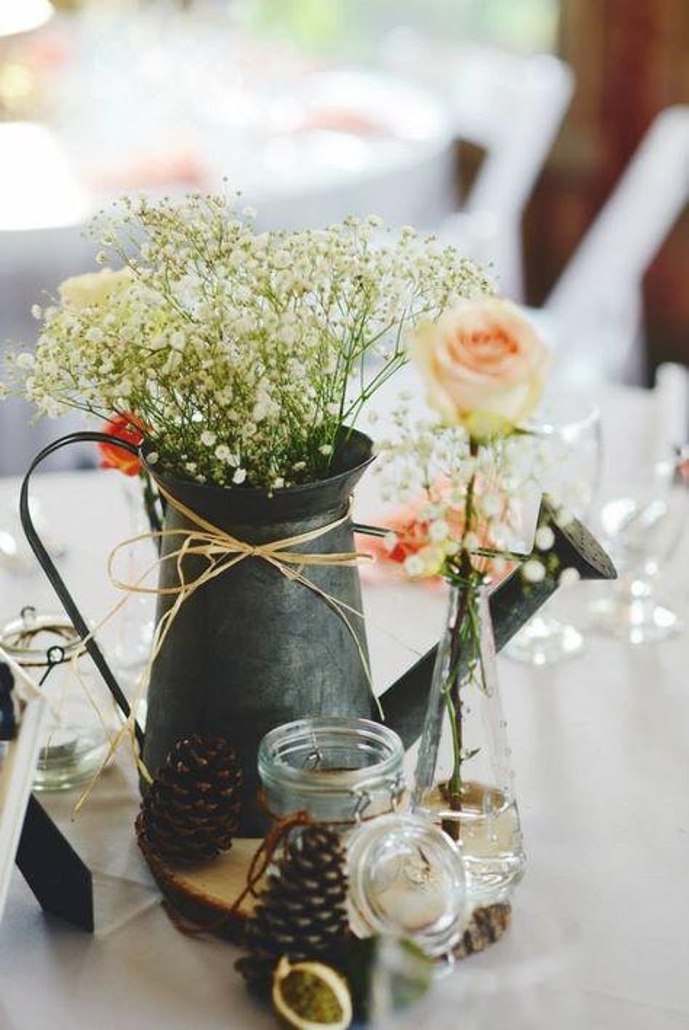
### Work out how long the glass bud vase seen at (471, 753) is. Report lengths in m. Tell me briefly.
I'd put the glass bud vase seen at (471, 753) at 0.160 m.

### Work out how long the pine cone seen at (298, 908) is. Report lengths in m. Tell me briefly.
I'd put the pine cone seen at (298, 908) at 0.083 m.

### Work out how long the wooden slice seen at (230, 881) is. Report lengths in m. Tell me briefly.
I'd put the wooden slice seen at (230, 881) at 0.181 m.

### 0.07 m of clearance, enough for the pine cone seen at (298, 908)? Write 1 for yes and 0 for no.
1

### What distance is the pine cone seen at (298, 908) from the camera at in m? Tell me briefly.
About 1.074 m from the camera.

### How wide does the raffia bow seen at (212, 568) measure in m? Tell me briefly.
0.142 m or so.

